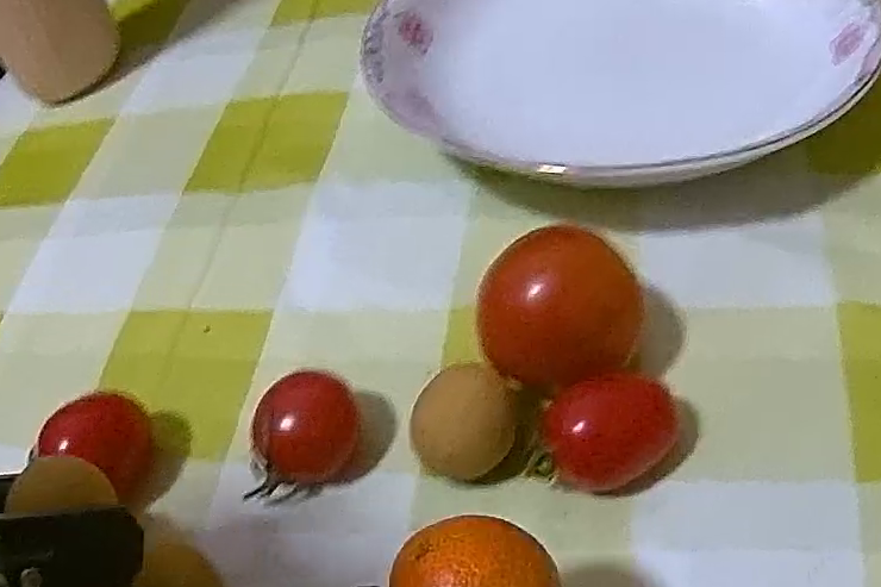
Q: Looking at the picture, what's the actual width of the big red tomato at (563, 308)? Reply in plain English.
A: I'd estimate 0.042 metres.
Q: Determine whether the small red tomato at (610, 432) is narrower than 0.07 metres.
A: yes
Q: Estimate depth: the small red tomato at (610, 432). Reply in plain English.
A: Roughly 0.208 metres.
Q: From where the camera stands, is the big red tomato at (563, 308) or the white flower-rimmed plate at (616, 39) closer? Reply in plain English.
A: The big red tomato, by the look of it.
